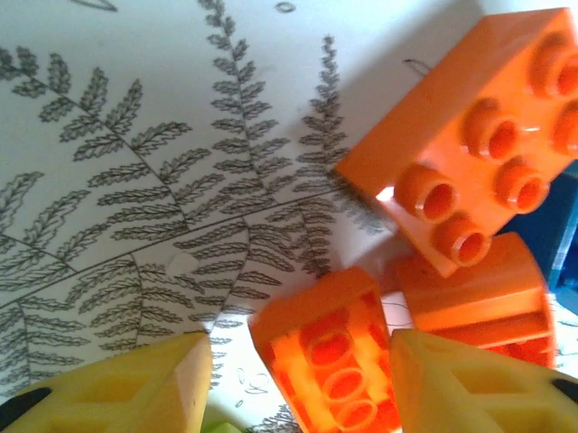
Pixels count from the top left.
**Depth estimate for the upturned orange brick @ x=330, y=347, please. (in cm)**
8.5 cm

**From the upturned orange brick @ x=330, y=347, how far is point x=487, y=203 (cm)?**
4.9 cm

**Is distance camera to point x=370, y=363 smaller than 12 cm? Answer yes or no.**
yes

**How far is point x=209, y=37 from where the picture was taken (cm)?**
6.3 cm

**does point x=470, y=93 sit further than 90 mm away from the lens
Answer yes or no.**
no

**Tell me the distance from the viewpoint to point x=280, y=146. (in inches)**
3.0 in

